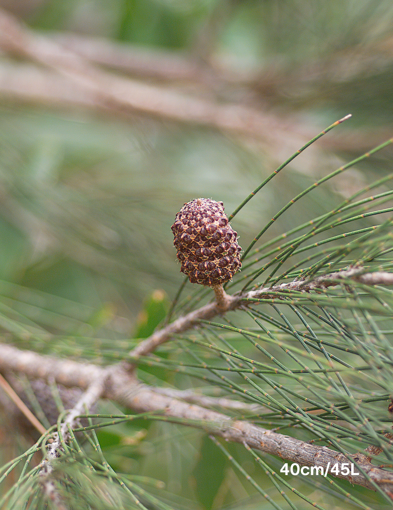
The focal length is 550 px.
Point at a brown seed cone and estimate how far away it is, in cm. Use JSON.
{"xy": [206, 242], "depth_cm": 14.3}
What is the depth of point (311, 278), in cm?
14.6
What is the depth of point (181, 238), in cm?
14.3
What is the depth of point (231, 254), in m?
0.148
